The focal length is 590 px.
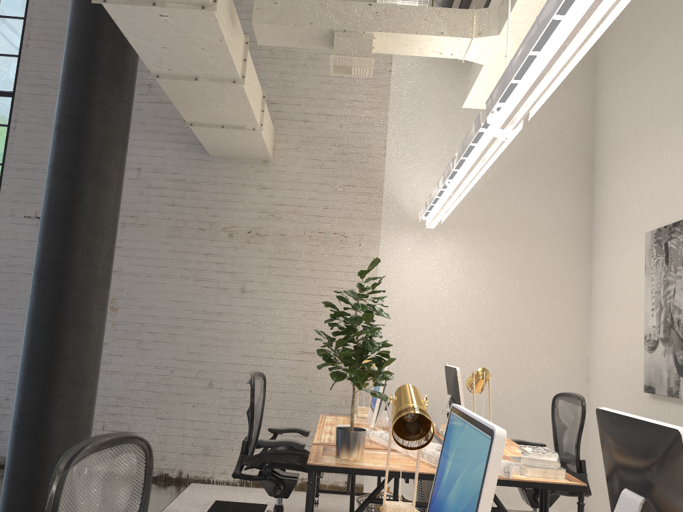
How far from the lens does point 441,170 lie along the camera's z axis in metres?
5.63

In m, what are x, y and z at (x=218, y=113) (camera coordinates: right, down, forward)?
(-0.94, -1.16, 4.51)

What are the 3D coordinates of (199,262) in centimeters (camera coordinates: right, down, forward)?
(-133, -3, 552)

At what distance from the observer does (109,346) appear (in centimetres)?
542

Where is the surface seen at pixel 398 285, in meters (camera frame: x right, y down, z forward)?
(0.53, 0.18, 5.49)

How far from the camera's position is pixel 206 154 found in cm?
565

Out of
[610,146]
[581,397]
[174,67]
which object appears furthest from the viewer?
[610,146]

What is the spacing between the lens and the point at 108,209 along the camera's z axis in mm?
4286

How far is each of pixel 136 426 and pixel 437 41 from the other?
4.12 m

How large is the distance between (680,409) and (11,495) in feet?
14.6

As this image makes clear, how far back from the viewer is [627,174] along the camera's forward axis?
4.91m

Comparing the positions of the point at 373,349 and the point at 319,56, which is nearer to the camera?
the point at 373,349

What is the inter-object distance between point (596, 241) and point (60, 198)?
177 inches

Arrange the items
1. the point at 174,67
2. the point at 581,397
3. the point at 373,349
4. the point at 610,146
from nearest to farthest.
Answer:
the point at 373,349 → the point at 174,67 → the point at 581,397 → the point at 610,146

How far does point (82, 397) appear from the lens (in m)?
4.10

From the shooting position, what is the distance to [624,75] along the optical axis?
201 inches

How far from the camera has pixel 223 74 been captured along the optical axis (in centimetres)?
382

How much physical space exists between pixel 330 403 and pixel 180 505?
4.95ft

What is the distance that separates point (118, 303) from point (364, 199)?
2486mm

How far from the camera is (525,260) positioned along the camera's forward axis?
5.51m

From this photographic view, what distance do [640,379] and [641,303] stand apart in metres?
0.57

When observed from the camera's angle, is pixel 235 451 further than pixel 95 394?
Yes

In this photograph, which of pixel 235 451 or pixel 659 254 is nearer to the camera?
pixel 659 254
